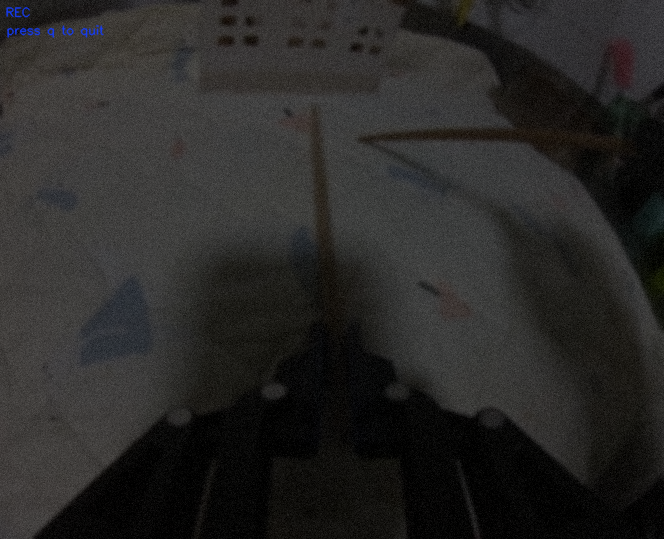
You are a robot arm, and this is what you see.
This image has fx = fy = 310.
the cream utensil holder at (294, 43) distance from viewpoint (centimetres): 21.5
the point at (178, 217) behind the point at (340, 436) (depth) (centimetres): 4.4
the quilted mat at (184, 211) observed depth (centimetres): 15.3
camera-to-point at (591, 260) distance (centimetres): 20.9
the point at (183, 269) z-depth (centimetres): 13.4
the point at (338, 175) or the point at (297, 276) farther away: point at (338, 175)
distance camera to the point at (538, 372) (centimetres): 13.6
